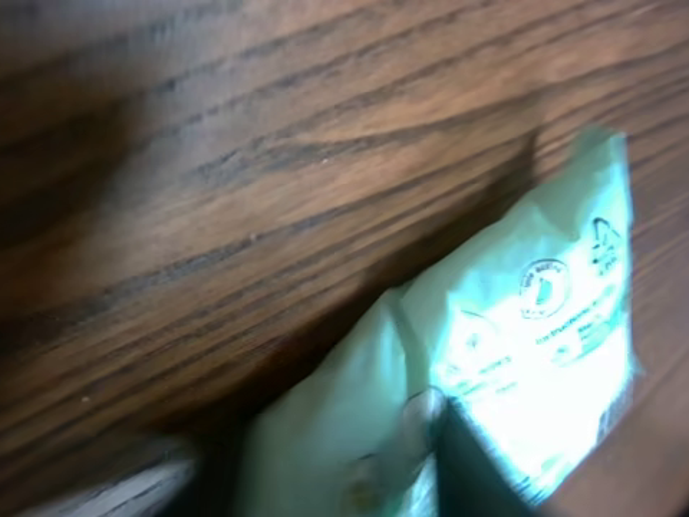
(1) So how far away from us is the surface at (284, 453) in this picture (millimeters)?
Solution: 79 mm.
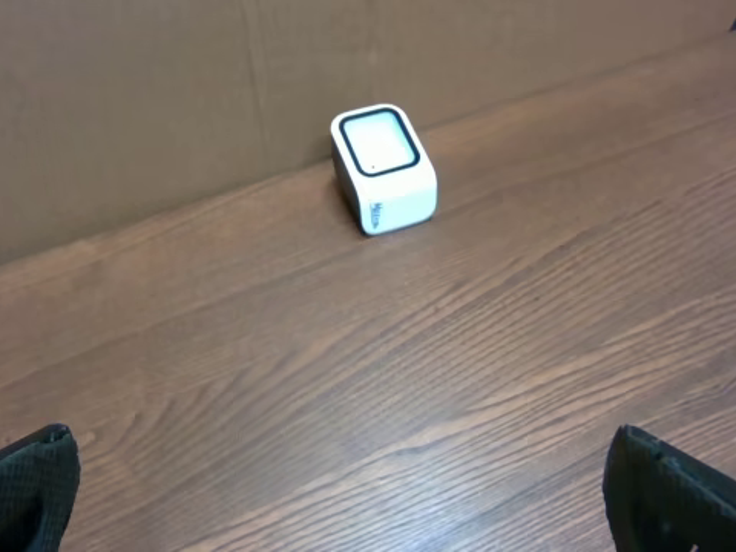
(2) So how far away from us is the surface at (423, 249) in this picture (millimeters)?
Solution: 545 mm.
